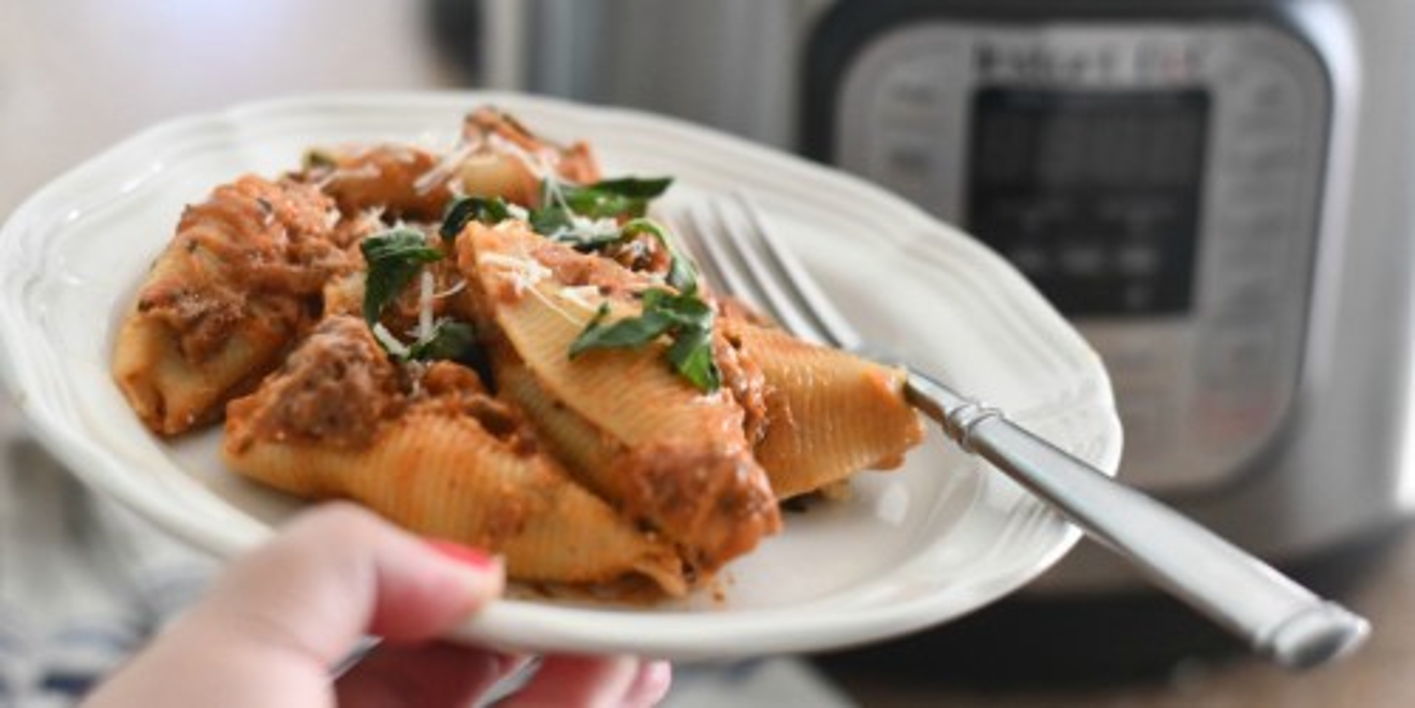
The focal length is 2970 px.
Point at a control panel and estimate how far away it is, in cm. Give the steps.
Location: (1127, 202)
Opposite edges: (923, 21), (1297, 361)
Apparent span = sqrt((1297 - 923)**2 + (361 - 21)**2) = 505 px
True span ~ 14.6 cm
Depth = focal length * true span / apparent span = 2970 * 14.6 / 505 = 85.9 cm
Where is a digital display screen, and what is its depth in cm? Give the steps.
Location: (1090, 193)
Opposite edges: (972, 111), (1192, 261)
Apparent span = sqrt((1192 - 972)**2 + (261 - 111)**2) = 266 px
True span ~ 7.7 cm
Depth = focal length * true span / apparent span = 2970 * 7.7 / 266 = 86.0 cm
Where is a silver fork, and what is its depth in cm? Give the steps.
Location: (1042, 463)
Opposite edges: (686, 219), (1342, 655)
Apparent span = sqrt((1342 - 686)**2 + (655 - 219)**2) = 788 px
True span ~ 15.2 cm
Depth = focal length * true span / apparent span = 2970 * 15.2 / 788 = 57.3 cm
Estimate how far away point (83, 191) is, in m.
0.671
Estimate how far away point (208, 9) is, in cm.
112.0
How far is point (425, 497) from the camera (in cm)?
58.2
